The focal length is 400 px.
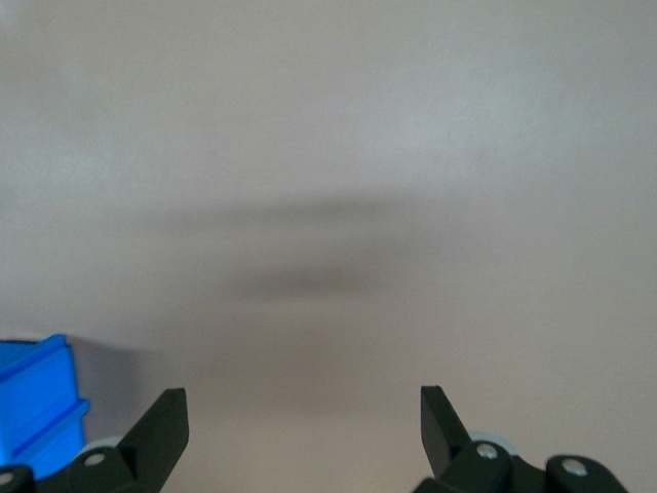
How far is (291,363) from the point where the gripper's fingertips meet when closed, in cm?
45.3

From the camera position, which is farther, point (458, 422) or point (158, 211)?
point (158, 211)

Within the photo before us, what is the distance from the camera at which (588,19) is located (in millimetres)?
453

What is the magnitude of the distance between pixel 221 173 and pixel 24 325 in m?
0.44

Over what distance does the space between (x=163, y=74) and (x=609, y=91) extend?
56.4cm

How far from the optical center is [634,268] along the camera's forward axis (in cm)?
50.2

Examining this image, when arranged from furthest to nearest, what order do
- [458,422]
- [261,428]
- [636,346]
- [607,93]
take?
[261,428] → [636,346] → [607,93] → [458,422]

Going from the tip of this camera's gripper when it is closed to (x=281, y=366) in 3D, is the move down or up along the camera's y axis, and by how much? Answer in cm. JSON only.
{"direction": "down", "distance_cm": 11.9}

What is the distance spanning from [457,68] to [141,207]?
1.555 feet

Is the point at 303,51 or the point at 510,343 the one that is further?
the point at 510,343

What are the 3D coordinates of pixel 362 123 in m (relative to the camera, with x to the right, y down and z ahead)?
(0.041, -0.161, 0.513)

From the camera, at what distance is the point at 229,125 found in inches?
21.20

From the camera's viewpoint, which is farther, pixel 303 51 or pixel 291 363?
pixel 291 363

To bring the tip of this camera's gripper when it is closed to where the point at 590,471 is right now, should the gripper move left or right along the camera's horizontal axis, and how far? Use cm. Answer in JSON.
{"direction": "right", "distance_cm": 7.2}

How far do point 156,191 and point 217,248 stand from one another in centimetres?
12.0

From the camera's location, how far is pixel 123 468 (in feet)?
0.33

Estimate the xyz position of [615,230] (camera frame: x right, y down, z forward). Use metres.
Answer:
(0.359, -0.022, 0.496)

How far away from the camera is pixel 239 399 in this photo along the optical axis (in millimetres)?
625

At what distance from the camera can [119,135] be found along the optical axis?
1.849ft

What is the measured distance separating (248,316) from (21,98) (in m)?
0.46

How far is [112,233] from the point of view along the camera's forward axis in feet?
1.96

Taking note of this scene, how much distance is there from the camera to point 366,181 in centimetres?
52.8

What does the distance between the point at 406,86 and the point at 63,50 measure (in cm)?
47.7

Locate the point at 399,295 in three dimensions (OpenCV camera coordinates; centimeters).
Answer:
(9.6, 6.6, 55.4)

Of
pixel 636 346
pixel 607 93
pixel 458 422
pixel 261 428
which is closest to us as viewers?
pixel 458 422

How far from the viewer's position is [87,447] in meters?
0.69

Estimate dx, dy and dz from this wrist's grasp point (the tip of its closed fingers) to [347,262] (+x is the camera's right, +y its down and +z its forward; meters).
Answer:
(0.034, -0.040, 0.391)
